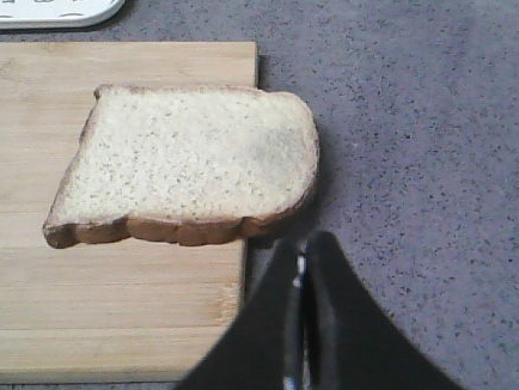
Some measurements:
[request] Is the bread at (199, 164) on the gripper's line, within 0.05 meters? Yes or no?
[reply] No
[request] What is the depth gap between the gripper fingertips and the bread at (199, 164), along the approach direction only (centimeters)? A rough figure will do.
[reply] Approximately 20 centimeters
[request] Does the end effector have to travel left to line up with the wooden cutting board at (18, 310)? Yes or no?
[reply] Yes
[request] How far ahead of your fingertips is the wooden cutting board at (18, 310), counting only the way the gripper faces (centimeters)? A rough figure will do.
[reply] Approximately 14 centimeters
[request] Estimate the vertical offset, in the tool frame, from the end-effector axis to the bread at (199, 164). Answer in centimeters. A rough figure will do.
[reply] 7 centimeters down
